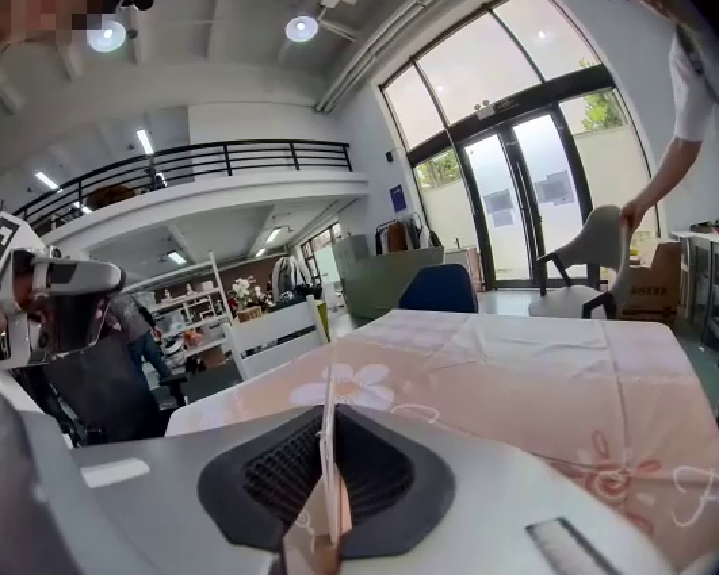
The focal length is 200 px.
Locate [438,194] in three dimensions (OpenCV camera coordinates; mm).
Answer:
(1424, -1684, 3495)

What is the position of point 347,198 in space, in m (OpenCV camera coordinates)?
(-0.242, -1.973, 4.365)

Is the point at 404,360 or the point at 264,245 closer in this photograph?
the point at 404,360

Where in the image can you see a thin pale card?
(328, 425)

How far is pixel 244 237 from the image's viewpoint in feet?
16.734

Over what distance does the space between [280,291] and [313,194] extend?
2707mm

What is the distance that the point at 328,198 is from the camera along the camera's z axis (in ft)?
12.824

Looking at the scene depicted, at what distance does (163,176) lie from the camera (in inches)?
91.88

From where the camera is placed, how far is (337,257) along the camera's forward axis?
5058 mm

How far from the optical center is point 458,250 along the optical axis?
3.023 m

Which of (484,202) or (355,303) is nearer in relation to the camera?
(484,202)

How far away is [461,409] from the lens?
0.215 meters

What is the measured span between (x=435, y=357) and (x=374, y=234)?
172.94 inches

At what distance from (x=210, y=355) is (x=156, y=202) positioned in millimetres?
2606

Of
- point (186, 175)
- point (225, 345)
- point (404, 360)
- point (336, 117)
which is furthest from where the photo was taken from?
point (336, 117)

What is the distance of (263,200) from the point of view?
10.034 feet

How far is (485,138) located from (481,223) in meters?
1.327

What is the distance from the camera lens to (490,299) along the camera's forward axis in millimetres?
2820
